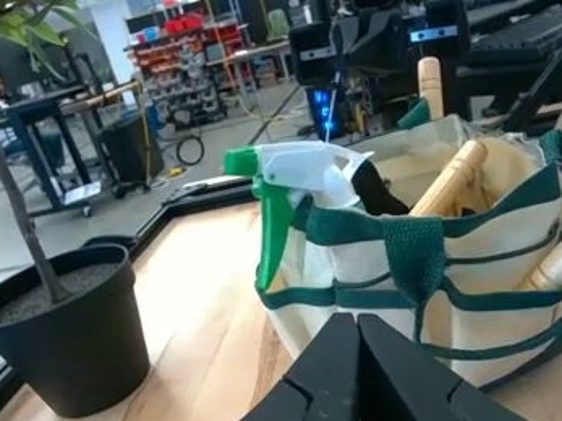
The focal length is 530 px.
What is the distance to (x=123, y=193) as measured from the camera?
3.461m

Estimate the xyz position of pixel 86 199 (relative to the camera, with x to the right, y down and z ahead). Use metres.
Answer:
(-1.223, -0.061, 3.386)

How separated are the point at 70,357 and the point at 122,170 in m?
3.431

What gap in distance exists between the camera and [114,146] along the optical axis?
3.665 meters

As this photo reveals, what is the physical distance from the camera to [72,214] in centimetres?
334.7

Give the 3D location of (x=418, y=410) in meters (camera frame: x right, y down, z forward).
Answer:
(0.018, 0.025, 0.064)

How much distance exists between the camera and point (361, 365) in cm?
8.5

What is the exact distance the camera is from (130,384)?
44.9 cm

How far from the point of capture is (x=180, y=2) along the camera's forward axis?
14.120ft

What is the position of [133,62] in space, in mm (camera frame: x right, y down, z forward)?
(-1158, -1163, 4282)

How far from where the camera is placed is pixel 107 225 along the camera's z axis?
9.826 ft

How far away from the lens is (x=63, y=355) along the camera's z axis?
414mm

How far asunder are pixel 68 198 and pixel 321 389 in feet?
12.133

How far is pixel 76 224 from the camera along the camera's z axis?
10.387 ft
